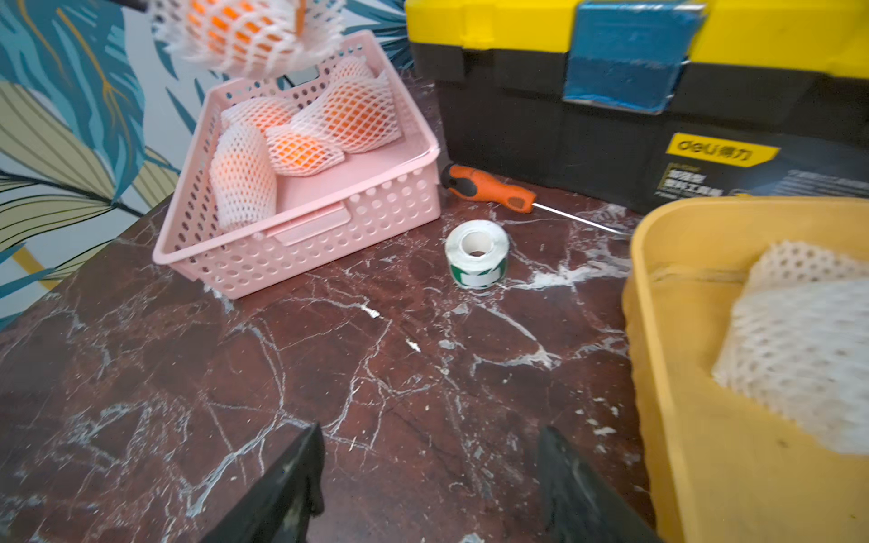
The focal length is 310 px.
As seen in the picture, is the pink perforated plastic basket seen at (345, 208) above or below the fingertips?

Above

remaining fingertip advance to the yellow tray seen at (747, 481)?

0.040 m

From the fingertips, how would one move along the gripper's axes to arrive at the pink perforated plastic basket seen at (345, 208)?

0.073 m to the left, 0.012 m up and 0.197 m forward

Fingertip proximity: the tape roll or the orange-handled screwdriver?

The tape roll

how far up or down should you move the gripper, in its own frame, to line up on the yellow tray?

0.086 m down

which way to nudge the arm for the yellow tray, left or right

Right

